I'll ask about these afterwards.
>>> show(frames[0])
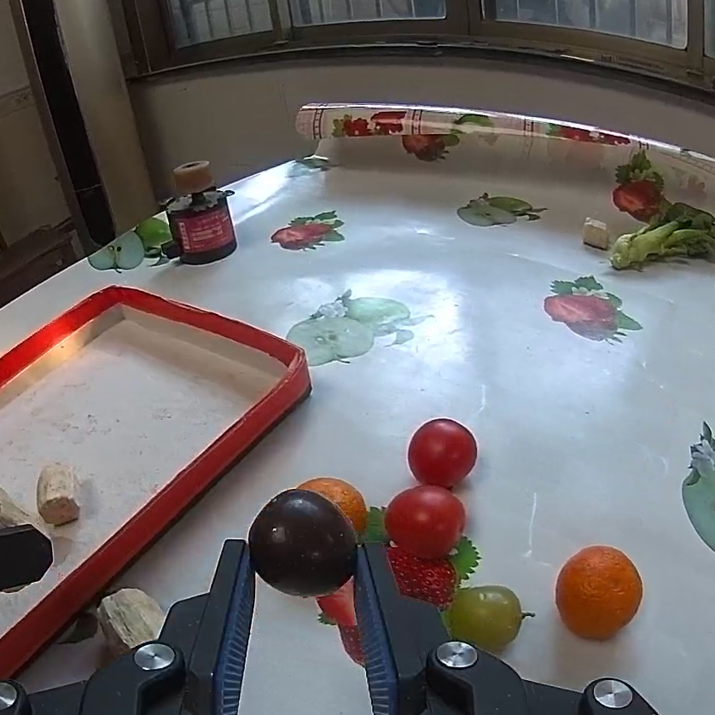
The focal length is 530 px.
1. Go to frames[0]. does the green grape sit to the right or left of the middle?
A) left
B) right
B
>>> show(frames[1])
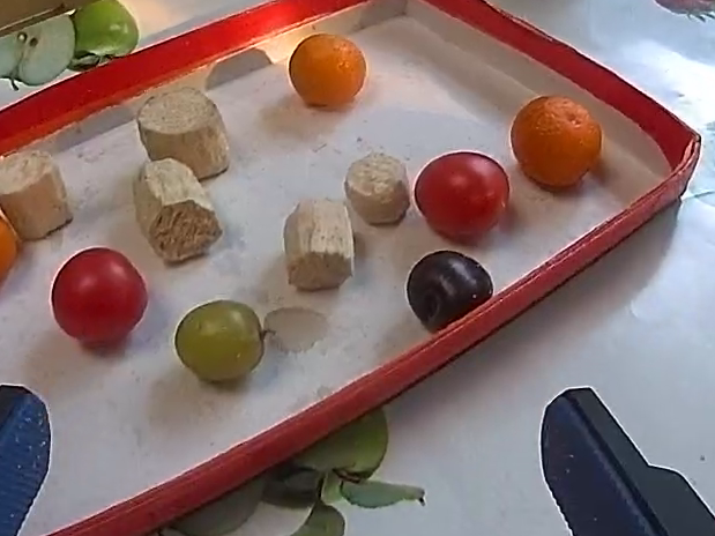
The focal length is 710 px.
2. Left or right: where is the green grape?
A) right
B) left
B
